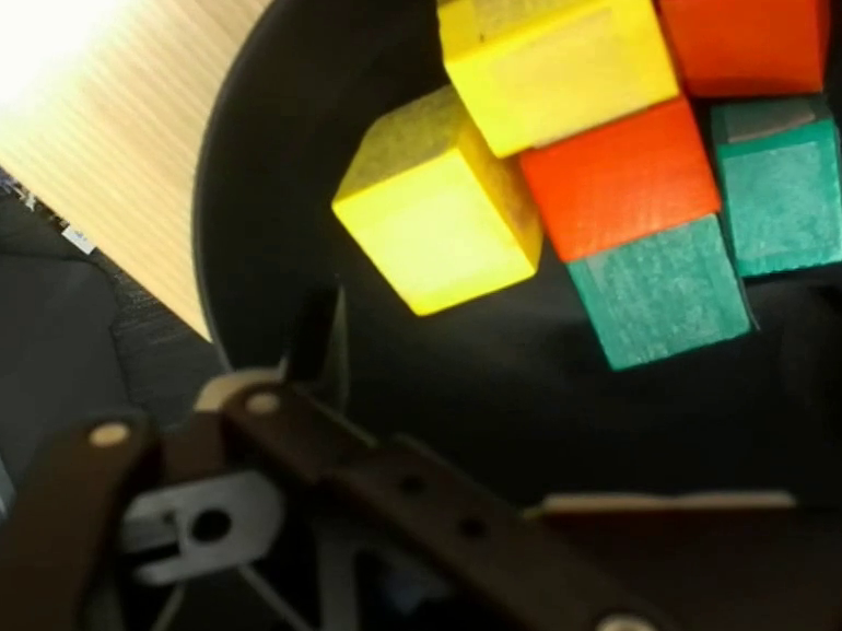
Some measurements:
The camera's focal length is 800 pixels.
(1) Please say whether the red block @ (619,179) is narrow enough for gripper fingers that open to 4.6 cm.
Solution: yes
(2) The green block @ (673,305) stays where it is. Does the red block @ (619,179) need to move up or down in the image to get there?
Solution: down
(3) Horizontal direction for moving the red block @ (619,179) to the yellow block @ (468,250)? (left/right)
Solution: left
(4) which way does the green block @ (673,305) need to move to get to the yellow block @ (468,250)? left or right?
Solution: left
